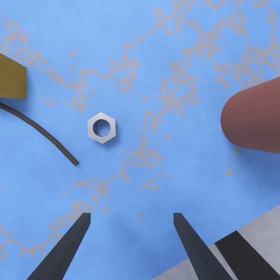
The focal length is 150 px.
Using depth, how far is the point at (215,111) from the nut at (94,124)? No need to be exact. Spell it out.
Fifteen centimetres
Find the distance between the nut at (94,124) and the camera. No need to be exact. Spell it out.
Eighteen centimetres
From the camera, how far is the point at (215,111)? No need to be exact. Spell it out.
Nineteen centimetres
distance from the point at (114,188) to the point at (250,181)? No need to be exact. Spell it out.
Eighteen centimetres
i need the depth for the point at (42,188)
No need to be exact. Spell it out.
Nineteen centimetres
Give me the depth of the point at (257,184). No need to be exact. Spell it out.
Twenty centimetres
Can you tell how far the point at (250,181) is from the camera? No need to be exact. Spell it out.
Twenty centimetres
